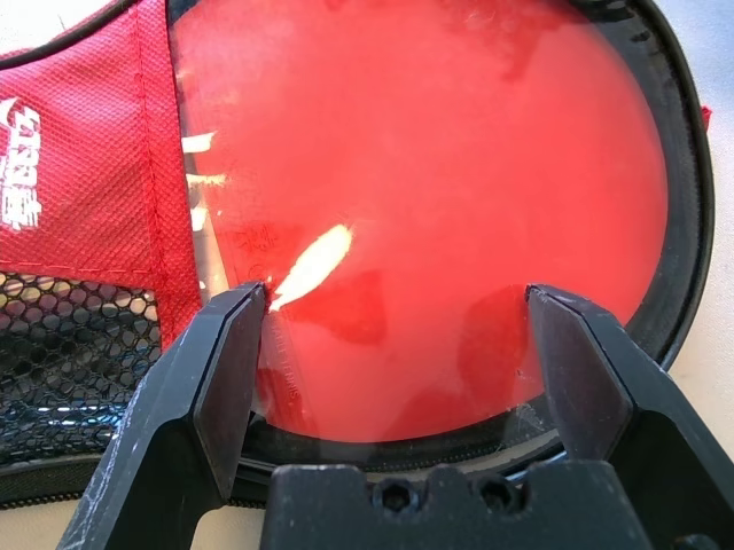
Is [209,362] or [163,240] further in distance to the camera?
[163,240]

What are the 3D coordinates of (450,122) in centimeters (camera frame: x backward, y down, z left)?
(-13.8, -4.7, -2.7)

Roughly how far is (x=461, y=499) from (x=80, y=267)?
0.359 ft

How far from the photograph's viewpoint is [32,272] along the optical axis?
114 mm

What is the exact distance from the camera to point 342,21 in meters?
0.14

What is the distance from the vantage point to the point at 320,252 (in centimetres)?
12.8

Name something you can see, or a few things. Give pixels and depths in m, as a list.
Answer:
- ping-pong paddle (460, 173): 0.135 m

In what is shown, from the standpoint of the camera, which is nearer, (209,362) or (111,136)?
(209,362)

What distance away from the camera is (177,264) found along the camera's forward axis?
0.12 meters

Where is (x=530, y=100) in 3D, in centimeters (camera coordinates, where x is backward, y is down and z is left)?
(-14.0, -5.5, -5.3)

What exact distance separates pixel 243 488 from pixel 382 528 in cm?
7.5

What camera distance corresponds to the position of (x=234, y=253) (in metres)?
0.13

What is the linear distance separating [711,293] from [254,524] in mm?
145

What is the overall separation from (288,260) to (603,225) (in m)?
0.09

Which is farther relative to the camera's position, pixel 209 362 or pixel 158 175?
pixel 158 175

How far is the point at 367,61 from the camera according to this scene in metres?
0.14

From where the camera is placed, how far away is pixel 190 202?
129mm

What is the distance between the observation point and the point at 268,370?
12.1 cm
